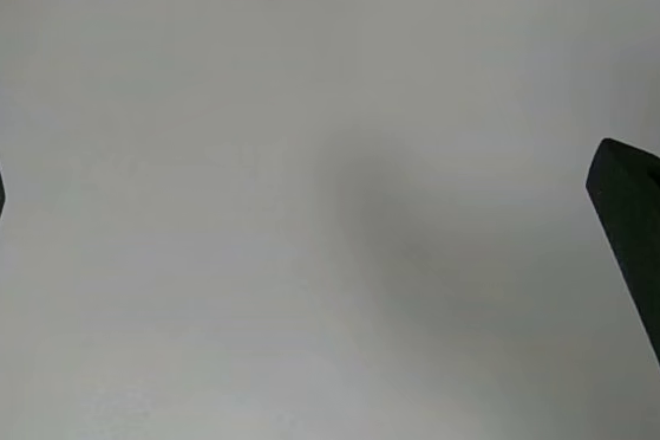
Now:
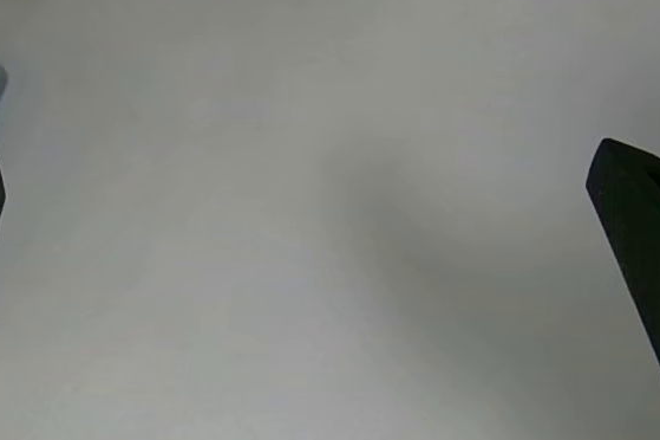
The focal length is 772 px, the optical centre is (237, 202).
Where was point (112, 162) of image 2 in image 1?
[83, 176]
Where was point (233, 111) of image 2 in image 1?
[207, 122]
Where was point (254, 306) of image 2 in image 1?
[229, 327]
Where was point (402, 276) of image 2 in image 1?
[381, 295]
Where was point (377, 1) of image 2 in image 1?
[355, 6]
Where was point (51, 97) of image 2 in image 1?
[20, 107]
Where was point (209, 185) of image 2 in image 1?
[183, 199]
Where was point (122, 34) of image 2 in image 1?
[92, 41]
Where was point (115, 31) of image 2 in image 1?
[85, 38]
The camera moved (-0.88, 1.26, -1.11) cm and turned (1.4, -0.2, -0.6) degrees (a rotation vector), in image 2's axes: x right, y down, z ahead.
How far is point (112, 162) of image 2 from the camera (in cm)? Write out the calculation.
Match in image 1: (83, 176)
Lens distortion: small
With the camera's turn undone = (83, 176) rotated by (-1.4, 0.2, 0.6) degrees = (86, 193)
Parallax in y = 193 − 162 = 31 px
Pixels from centre = 193 − 202 = -9 px
Depth = (focal length × move down − pixels from centre × move ahead) ÷ parallax = (772 × 1.26 − (-9) × (-1.11)) ÷ 31 = (972.72 − 9.99) ÷ 31 = 962.73 ÷ 31 = 31.1 cm
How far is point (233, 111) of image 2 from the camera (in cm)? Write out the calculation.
Match in image 1: (207, 122)
Lens distortion: small
With the camera's turn undone = (207, 122) rotated by (-1.4, 0.2, 0.6) degrees = (211, 141)
Parallax in y = 141 − 111 = 30 px
Pixels from centre = 141 − 202 = -61 px
Depth = (focal length × move down − pixels from centre × move ahead) ÷ parallax = (772 × 1.26 − (-61) × (-1.11)) ÷ 30 = (972.72 − 67.71) ÷ 30 = 905.01 ÷ 30 = 30.2 cm
